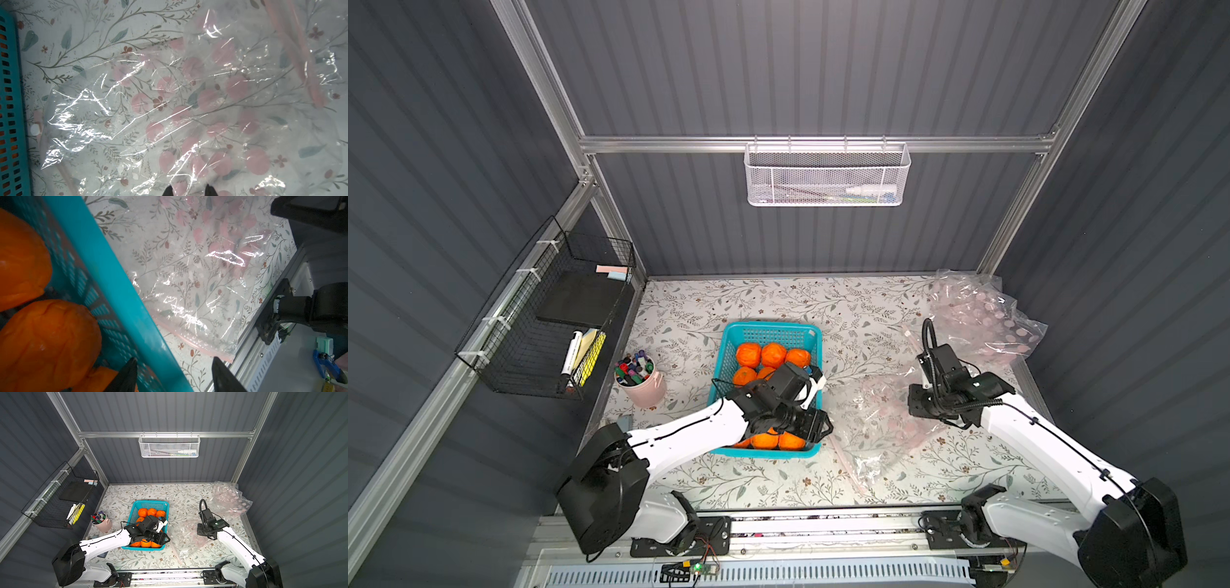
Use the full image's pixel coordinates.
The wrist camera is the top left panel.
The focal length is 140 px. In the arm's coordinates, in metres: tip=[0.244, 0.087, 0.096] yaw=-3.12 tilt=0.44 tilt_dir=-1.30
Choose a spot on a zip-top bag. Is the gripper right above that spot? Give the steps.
Zip-top bag: at (192, 112)
Where the gripper would land: (199, 153)
Offset right in the image ≈ -0.011 m
Offset up in the image ≈ 0.049 m
Image right, in the arm's axes = (cos(yaw), sin(yaw)) = (cos(-3.12), sin(-3.12)) = (-1.000, -0.022)
Image up, in the arm's axes = (-sin(yaw), cos(yaw)) = (0.022, -1.000)
Move = offset right × image right + offset up × image up = -0.011 × (-1.000, -0.022) + 0.049 × (0.022, -1.000) = (0.012, -0.049) m
Goal = tip + move = (0.244, 0.087) + (0.012, -0.049) = (0.256, 0.038) m
Distance to move = √(0.012² + (-0.049)²) = 0.050 m
Lined up (within 0.02 m)? 0.050 ≥ 0.02, so no
